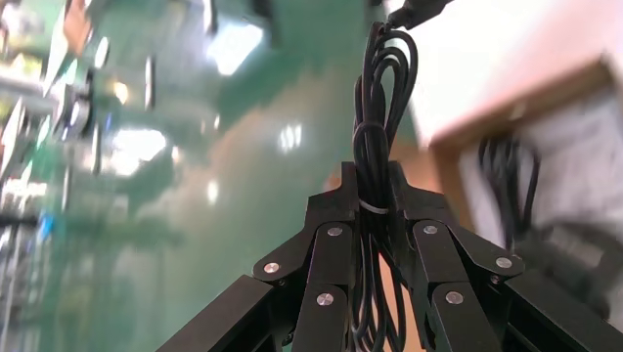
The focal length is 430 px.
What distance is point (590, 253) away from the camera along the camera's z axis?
344mm

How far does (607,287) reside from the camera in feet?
1.09

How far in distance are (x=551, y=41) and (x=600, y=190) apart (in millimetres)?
160

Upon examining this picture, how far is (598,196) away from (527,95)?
0.353 ft

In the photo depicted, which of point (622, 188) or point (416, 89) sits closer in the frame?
point (622, 188)

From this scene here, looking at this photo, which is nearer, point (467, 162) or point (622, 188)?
point (622, 188)

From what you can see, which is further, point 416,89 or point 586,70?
point 416,89

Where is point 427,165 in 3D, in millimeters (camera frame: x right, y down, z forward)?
(122, -11, 439)

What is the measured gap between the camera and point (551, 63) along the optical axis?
40.7 cm

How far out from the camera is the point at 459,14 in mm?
503

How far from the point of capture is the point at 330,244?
11.5cm

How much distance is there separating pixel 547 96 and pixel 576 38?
7.5 centimetres

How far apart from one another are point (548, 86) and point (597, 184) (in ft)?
0.32

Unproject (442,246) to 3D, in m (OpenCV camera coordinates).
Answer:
(0.035, 0.019, 0.111)

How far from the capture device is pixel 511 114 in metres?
0.40

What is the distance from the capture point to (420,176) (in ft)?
1.47

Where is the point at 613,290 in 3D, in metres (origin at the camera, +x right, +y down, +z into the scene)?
(0.249, 0.095, 0.333)

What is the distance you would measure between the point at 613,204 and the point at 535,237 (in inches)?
2.75

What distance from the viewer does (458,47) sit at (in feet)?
1.63

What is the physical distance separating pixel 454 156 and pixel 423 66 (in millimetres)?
141

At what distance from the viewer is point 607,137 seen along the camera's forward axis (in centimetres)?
35.4
